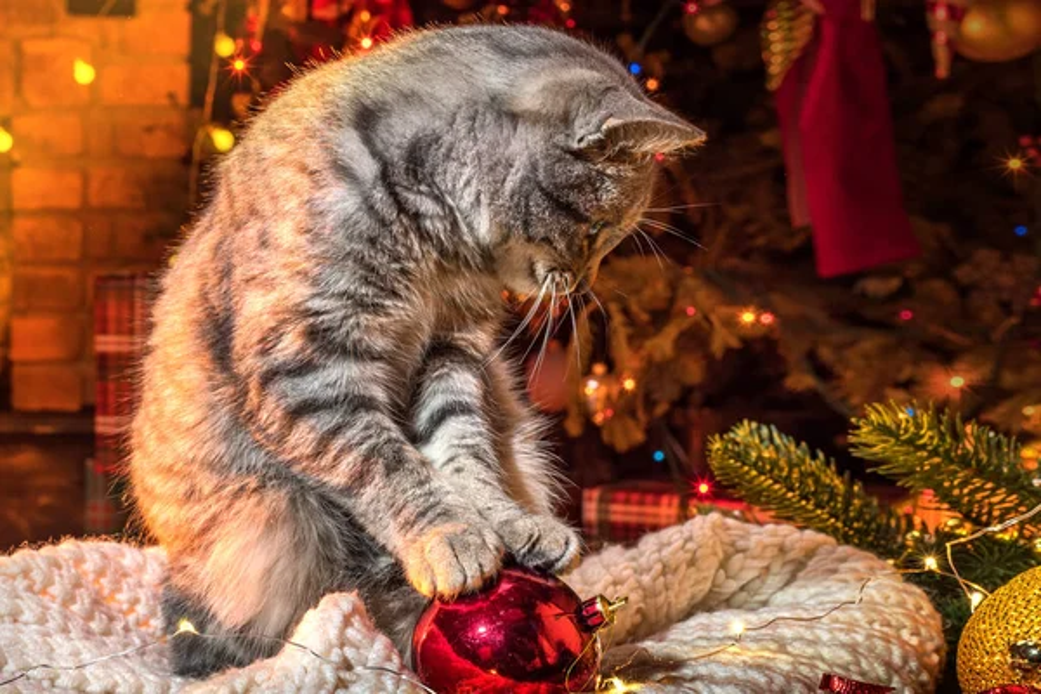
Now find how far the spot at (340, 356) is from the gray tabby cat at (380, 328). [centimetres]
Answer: About 2.3 centimetres, straight-line.
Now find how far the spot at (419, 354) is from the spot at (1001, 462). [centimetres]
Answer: About 25.6 centimetres, straight-line.
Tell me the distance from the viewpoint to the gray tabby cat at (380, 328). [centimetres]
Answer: That's 73.2 centimetres.
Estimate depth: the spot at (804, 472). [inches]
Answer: Roughly 32.3 inches.
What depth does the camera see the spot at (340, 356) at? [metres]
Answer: I'd say 0.719 metres.
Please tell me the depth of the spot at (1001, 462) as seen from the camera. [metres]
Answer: The spot at (1001, 462) sits about 0.780 metres away.
